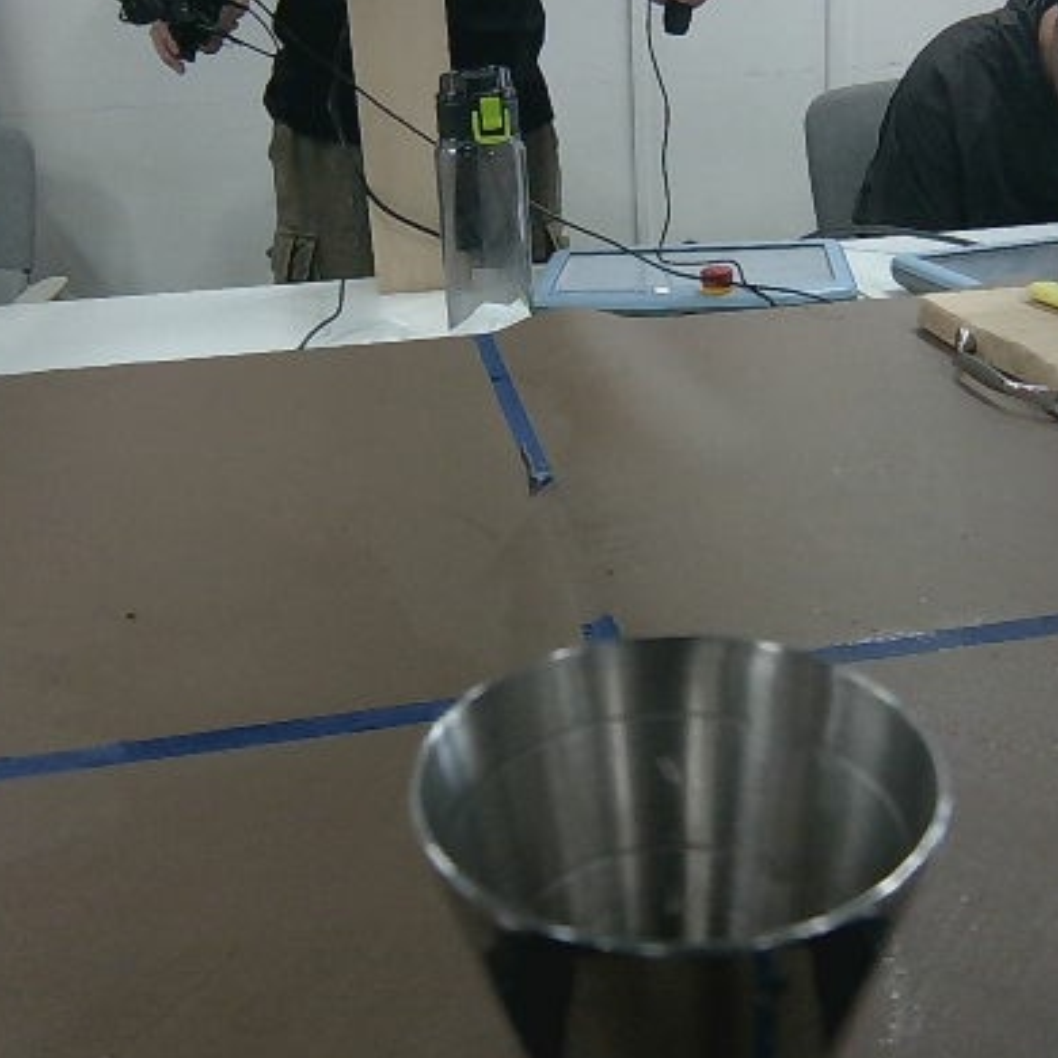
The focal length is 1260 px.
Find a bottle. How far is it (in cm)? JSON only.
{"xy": [484, 172], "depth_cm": 93.6}
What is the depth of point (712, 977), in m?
0.115
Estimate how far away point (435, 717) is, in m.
0.342
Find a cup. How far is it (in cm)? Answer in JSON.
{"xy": [676, 831], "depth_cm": 14.2}
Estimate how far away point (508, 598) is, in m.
0.407
